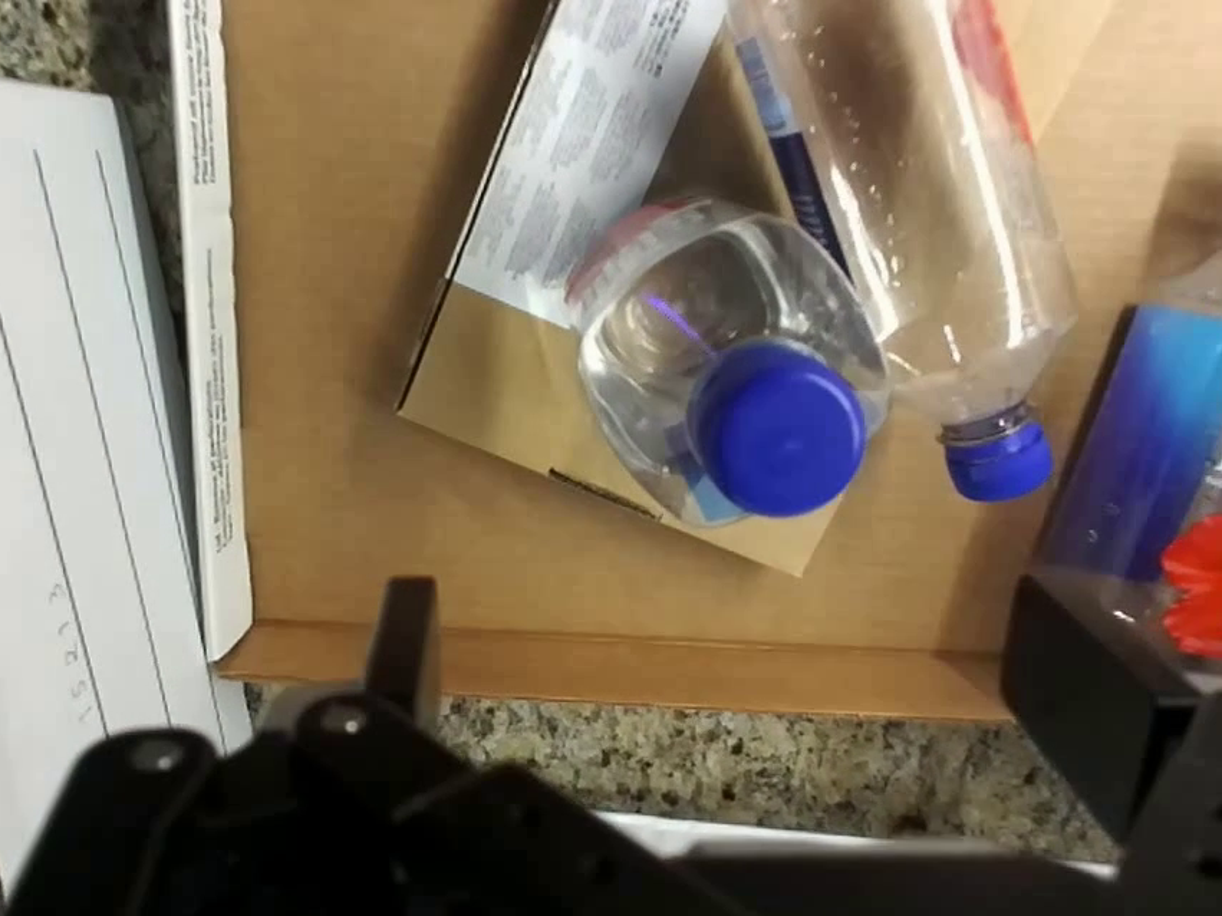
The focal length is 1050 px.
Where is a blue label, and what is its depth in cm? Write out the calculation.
Position in the image: (1188, 353)
Opposite edges: (1098, 572), (1204, 314)
Span in pixels = √((1204 − 1098)² + (572 − 314)²) = 279 px
Physical span ≈ 9.4 cm
Distance from the camera = focal length × physical span / span in pixels = 1050 × 9.4 / 279 = 35.4 cm
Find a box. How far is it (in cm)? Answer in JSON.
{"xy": [600, 608], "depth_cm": 42.6}
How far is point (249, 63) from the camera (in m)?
0.36
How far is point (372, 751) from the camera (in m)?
0.11
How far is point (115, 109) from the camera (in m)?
0.37
